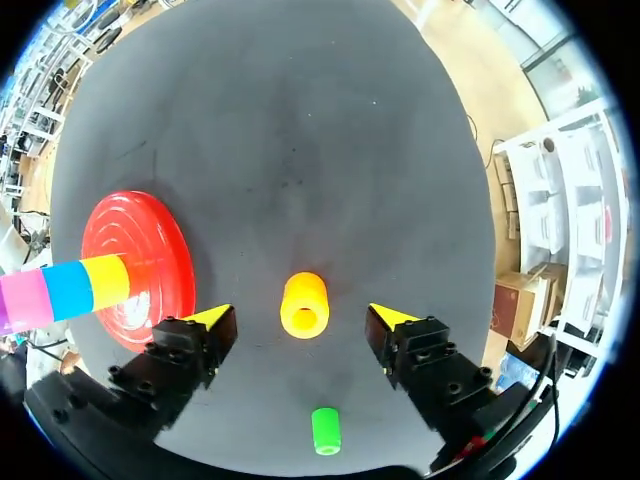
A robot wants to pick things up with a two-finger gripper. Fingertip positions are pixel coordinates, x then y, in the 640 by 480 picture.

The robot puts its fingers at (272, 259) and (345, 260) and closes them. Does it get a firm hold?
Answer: No

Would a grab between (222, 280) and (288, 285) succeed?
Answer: No

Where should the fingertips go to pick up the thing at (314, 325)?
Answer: [[270, 295], [340, 301]]

